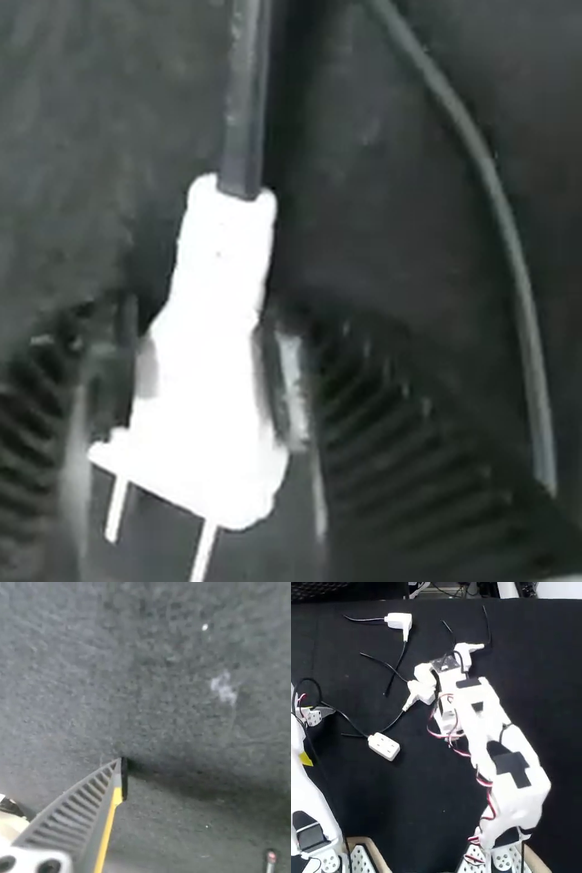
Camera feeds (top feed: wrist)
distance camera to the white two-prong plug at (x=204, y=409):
12cm
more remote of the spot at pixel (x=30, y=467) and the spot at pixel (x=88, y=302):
the spot at pixel (x=88, y=302)
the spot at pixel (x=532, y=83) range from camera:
11cm
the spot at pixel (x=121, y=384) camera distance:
11cm
